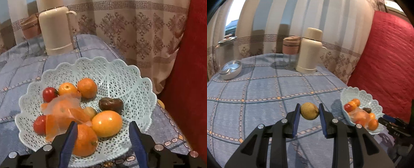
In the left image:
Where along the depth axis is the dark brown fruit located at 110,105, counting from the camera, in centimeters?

Depth: 18.4 cm.

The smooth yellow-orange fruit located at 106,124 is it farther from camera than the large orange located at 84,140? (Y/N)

Y

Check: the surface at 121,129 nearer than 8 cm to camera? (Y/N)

N

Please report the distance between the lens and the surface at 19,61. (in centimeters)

Approximately 44.7 cm.

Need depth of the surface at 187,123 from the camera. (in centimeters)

Estimated at 78.7 cm.

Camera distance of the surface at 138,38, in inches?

28.3 in or so.

